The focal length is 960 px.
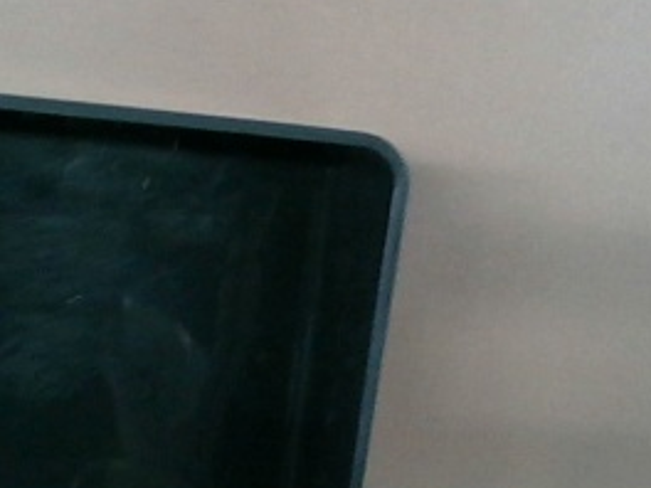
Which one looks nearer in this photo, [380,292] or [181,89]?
[380,292]

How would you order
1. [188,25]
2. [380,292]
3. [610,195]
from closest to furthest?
[380,292], [188,25], [610,195]

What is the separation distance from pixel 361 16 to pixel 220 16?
0.051 m

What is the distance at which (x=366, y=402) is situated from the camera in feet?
0.945

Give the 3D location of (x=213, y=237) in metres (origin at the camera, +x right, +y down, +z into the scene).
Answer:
(-0.043, -0.002, 0.367)

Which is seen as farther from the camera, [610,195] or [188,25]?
[610,195]

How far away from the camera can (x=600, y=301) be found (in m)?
0.386

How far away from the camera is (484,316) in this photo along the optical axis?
38.3cm

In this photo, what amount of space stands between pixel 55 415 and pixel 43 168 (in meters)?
0.099

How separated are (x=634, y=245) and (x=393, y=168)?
0.153 meters

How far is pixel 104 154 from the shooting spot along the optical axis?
14.02 inches

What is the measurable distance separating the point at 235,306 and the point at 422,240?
7.8 cm

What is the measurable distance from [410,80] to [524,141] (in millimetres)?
50

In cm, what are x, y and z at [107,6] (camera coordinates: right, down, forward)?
(-7.9, -8.6, 34.7)

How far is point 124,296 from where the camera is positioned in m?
0.368

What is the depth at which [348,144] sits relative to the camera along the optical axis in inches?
10.97

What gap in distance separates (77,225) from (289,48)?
10.4 centimetres

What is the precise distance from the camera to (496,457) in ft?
1.301

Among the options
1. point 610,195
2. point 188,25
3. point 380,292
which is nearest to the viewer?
point 380,292

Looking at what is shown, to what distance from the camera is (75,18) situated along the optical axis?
0.347 metres

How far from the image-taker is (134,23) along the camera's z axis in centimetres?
34.9

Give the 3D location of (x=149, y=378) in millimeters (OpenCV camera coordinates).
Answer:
(-71, 54, 376)

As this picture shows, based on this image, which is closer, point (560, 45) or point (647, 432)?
point (560, 45)
